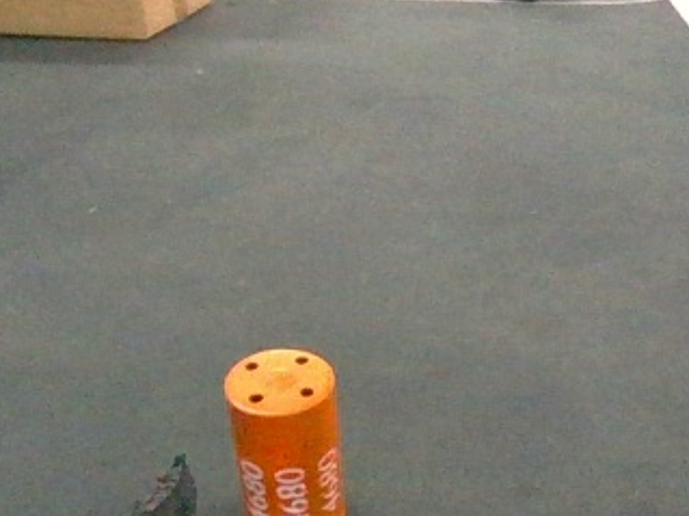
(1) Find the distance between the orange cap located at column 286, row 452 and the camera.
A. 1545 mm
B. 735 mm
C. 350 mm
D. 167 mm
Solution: C.
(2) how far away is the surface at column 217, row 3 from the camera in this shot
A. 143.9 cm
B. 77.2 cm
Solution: A.
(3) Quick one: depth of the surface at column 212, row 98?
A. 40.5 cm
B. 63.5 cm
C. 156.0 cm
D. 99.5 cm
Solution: D.
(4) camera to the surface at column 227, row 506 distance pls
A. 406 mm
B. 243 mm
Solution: A.
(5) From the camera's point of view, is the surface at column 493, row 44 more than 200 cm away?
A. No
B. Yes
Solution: A.
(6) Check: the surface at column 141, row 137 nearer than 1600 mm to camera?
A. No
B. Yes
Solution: B.
